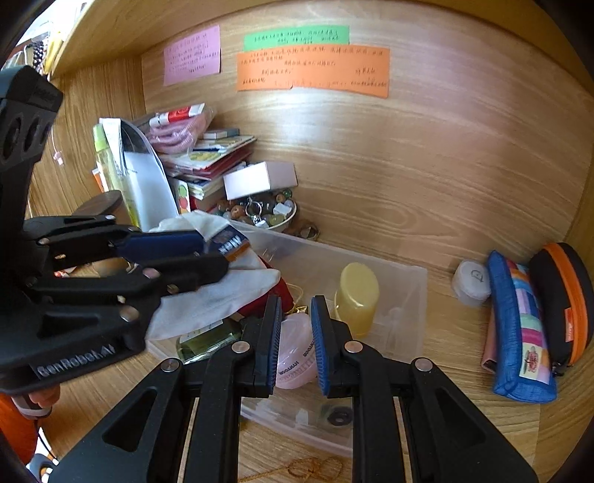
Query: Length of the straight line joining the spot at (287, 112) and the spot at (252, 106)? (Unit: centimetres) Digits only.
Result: 5.6
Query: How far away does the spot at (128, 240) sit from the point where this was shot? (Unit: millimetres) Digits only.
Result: 108
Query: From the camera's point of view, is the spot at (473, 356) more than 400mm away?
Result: no
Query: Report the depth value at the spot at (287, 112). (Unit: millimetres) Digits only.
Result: 265
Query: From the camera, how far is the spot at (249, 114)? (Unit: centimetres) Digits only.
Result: 28.8
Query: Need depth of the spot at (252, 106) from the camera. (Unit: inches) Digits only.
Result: 11.0
